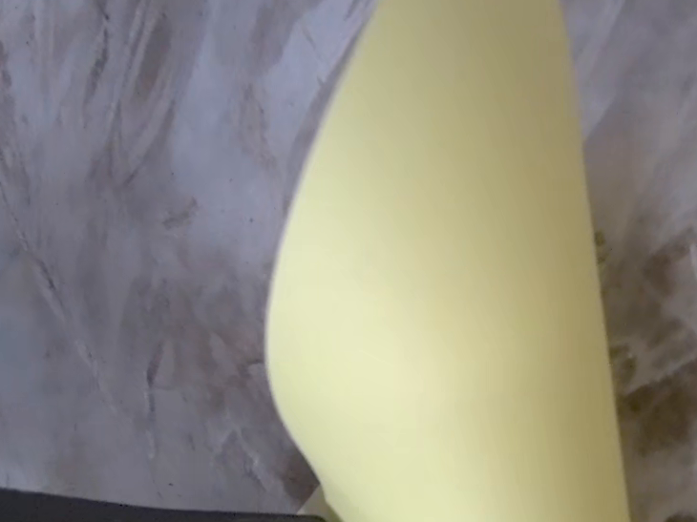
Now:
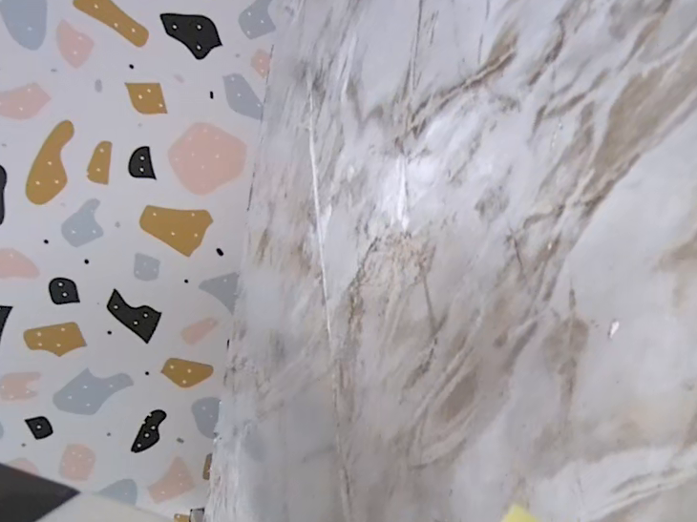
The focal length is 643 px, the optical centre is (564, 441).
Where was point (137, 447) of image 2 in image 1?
out of view
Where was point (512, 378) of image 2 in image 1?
out of view
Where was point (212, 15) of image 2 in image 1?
out of view
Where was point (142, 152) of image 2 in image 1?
out of view
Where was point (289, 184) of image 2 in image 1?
out of view
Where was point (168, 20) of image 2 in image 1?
out of view
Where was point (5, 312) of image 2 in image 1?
out of view
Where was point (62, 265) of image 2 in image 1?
out of view
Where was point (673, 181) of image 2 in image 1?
out of view
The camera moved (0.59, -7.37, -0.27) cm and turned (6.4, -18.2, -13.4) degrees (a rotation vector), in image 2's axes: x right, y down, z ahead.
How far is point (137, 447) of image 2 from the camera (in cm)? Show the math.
In image 1: out of view, so can't triangulate
Estimated depth: about 60.7 cm
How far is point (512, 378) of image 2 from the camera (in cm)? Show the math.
In image 1: out of view, so can't triangulate
Estimated depth: about 17.3 cm
